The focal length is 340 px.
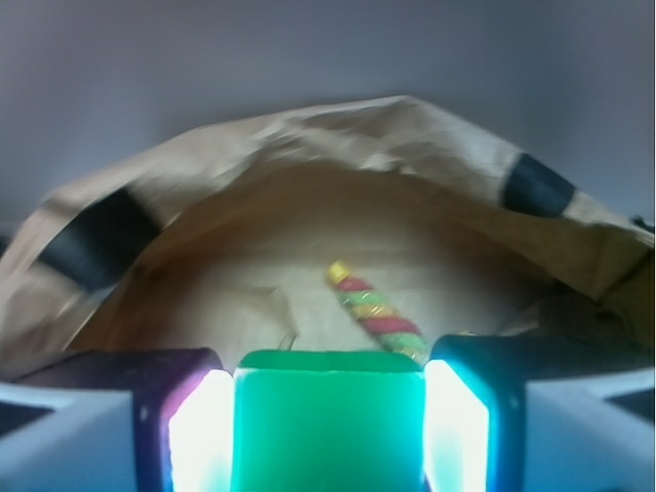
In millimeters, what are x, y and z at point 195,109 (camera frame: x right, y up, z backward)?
(-72, 88, -205)

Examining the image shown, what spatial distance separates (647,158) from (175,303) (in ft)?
1.005

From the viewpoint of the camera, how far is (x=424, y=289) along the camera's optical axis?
0.612ft

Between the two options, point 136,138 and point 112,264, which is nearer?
point 112,264

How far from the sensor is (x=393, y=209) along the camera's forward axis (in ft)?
0.611

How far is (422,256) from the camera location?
190mm

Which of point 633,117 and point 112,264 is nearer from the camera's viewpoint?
point 112,264

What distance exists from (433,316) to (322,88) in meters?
0.147

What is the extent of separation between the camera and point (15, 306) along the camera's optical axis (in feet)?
0.304

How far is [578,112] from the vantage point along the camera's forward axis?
0.639ft

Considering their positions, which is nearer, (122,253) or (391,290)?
(122,253)

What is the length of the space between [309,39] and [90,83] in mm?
142

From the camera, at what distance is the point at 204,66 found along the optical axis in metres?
0.201

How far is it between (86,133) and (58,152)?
24 millimetres

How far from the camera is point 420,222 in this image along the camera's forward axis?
187mm

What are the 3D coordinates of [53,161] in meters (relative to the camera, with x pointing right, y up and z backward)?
(-0.173, 0.060, -0.214)

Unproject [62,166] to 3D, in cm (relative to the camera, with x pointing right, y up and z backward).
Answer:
(-16.7, 5.6, -21.5)

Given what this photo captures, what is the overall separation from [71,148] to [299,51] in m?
0.160

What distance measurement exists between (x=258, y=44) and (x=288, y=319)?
16.3cm

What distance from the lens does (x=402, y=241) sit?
0.191 meters

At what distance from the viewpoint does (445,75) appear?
0.647ft
